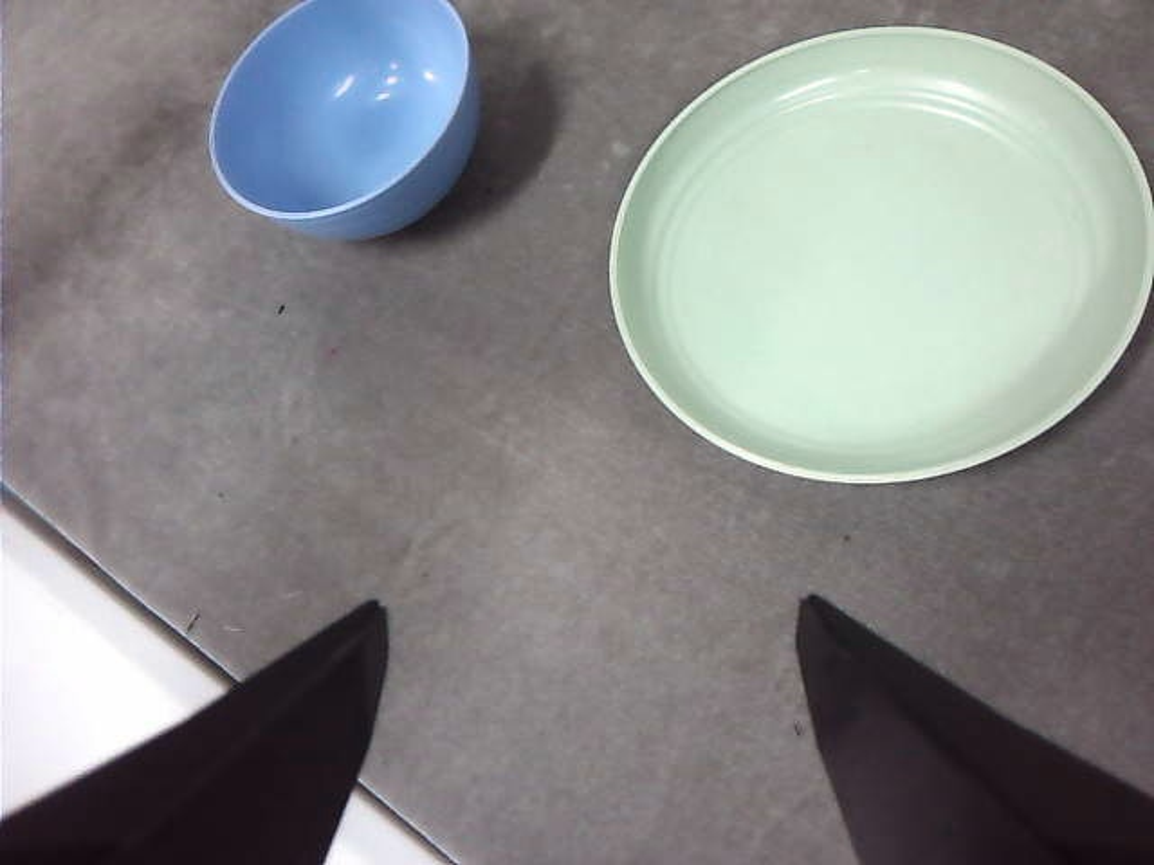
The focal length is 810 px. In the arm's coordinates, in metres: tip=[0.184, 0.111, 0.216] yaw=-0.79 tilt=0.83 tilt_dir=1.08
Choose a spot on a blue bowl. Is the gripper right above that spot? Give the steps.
Blue bowl: pixel (343, 134)
Spot straight below the gripper: (759, 721)
Gap right in the picture: about -0.192 m
Gap up in the picture: about 0.295 m
Picture right, in the arm's axes = (cos(yaw), sin(yaw)) = (cos(-0.79), sin(-0.79)) = (0.704, -0.710)
Picture up, in the arm's axes = (-sin(yaw), cos(yaw)) = (0.710, 0.704)
Move = gap right * picture right + gap up * picture up = -0.192 * (0.704, -0.710) + 0.295 * (0.710, 0.704) = (0.074, 0.344) m
Goal = tip + move = (0.184, 0.111) + (0.074, 0.344) = (0.258, 0.455) m
Length of the move = sqrt(0.074^2 + 0.344^2) = 0.352 m
Lined up (within 0.02 m)? 0.352 >= 0.02, so no
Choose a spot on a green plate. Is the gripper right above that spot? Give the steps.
Green plate: pixel (884, 253)
Spot straight below the gripper: (759, 721)
Gap right in the picture: about 0.066 m
Gap up in the picture: about 0.181 m
Picture right, in the arm's axes = (cos(yaw), sin(yaw)) = (cos(-0.79), sin(-0.79)) = (0.704, -0.710)
Picture up, in the arm's axes = (-sin(yaw), cos(yaw)) = (0.710, 0.704)
Move = gap right * picture right + gap up * picture up = 0.066 * (0.704, -0.710) + 0.181 * (0.710, 0.704) = (0.175, 0.081) m
Goal = tip + move = (0.184, 0.111) + (0.175, 0.081) = (0.359, 0.192) m
Length of the move = sqrt(0.175^2 + 0.081^2) = 0.193 m
Lined up (within 0.02 m)? 0.193 >= 0.02, so no
